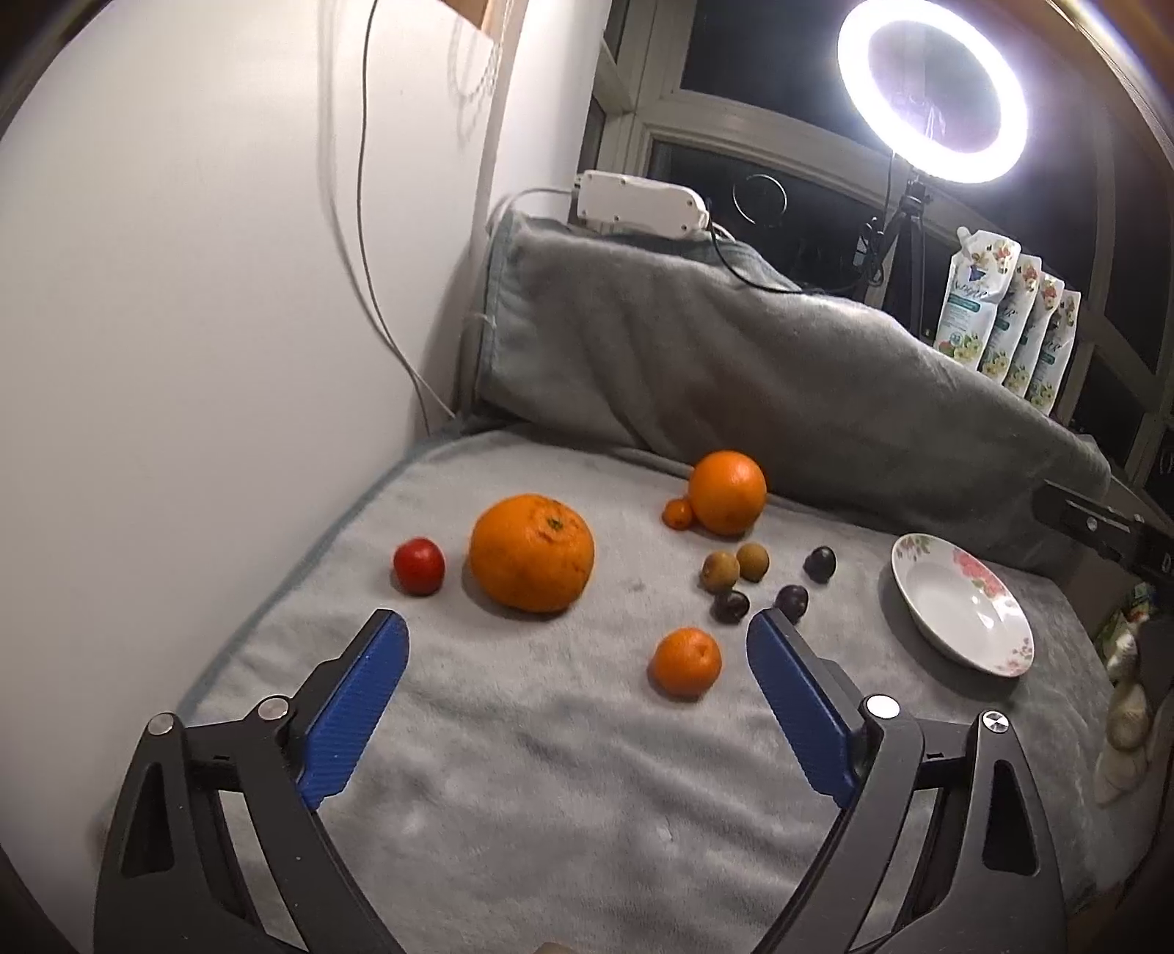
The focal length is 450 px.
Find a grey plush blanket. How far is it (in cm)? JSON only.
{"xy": [625, 343], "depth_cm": 38.9}
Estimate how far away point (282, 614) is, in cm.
20.8
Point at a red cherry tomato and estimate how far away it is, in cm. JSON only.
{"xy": [417, 564], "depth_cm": 24.4}
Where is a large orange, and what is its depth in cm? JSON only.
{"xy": [532, 551], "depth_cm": 23.7}
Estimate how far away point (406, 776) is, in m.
0.15
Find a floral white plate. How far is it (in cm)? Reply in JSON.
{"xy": [935, 574], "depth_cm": 32.4}
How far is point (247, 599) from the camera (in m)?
0.21
